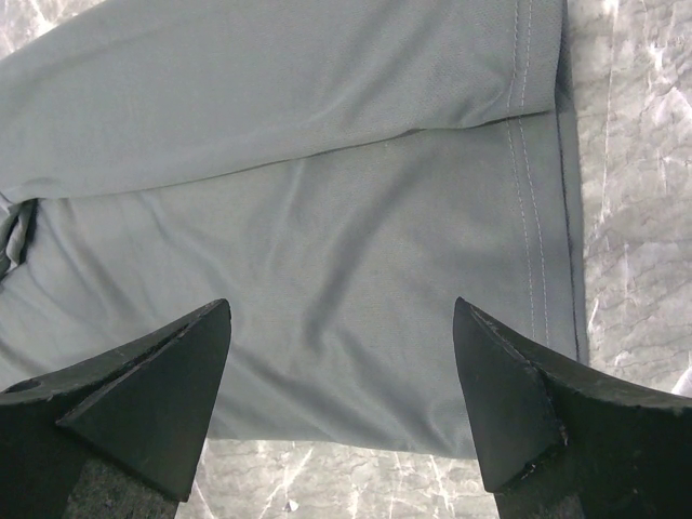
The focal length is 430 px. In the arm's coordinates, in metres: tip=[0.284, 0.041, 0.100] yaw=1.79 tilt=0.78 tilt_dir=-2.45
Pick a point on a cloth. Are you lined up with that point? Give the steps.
Cloth: pixel (332, 167)
Where the gripper would land if lowered vertically: (416, 261)
Gap right in the image ≈ -0.049 m
Gap up in the image ≈ 0.051 m
Image right, in the arm's axes = (cos(yaw), sin(yaw)) = (cos(1.79), sin(1.79)) = (-0.217, 0.976)
Image up, in the arm's axes = (-sin(yaw), cos(yaw)) = (-0.976, -0.217)
Move = gap right * image right + gap up * image up = -0.049 * (-0.217, 0.976) + 0.051 * (-0.976, -0.217) = (-0.039, -0.059) m
New position = tip + move = (0.284, 0.041) + (-0.039, -0.059) = (0.245, -0.018) m
Distance to move = sqrt((-0.039)^2 + (-0.059)^2) = 0.071 m
Lined up (within 0.02 m)? 0.071 >= 0.02, so no
